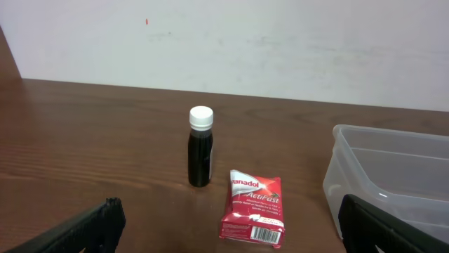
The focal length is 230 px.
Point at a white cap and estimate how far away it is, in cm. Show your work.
Position in the image: (201, 113)
Edges: (201, 106), (201, 130)
Apparent size = 130 - 106 = 24 px
Physical size ≈ 3.0 cm
Distance = focal length * physical size / apparent size = 230 * 3.0 / 24 = 28.8 cm
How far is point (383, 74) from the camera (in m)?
0.564
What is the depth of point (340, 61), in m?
0.548
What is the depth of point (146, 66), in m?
0.567
